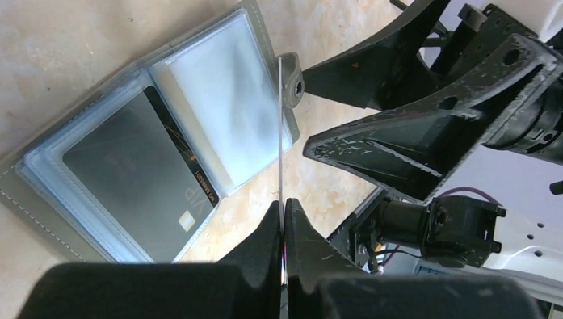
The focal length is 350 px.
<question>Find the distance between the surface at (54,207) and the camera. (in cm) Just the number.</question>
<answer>14.1</answer>
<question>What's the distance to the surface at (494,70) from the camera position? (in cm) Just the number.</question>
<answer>16.3</answer>
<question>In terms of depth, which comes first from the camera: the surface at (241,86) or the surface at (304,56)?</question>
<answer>surface at (241,86)</answer>
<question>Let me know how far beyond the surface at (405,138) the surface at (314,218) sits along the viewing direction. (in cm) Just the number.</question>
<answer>16.7</answer>
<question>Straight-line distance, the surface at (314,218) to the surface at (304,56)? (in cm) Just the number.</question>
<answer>16.1</answer>
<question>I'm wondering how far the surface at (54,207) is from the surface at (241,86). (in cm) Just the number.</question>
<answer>11.1</answer>
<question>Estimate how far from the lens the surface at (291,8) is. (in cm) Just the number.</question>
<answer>27.7</answer>
